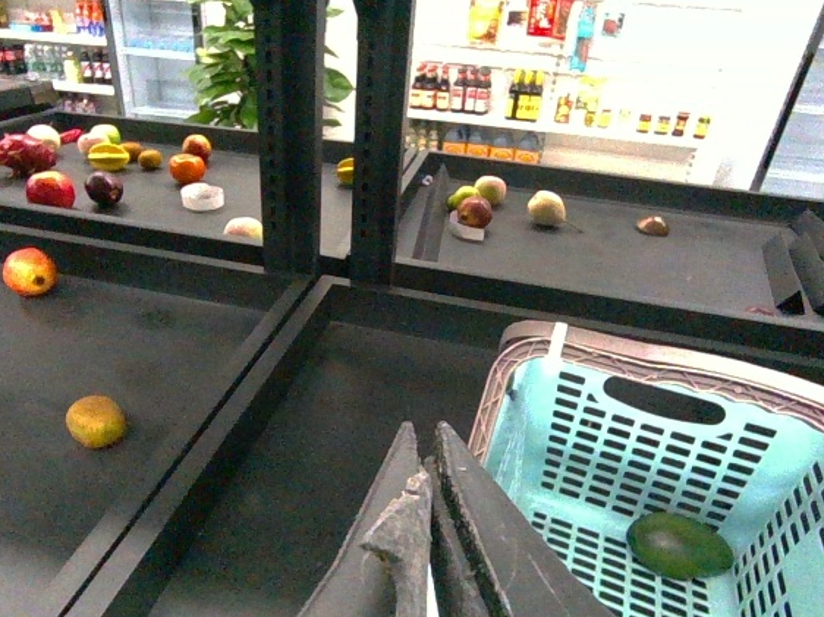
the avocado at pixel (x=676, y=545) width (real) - 0.057m.
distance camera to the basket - 0.575m.
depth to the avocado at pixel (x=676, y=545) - 0.553m.
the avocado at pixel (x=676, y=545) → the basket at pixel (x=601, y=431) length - 0.125m.
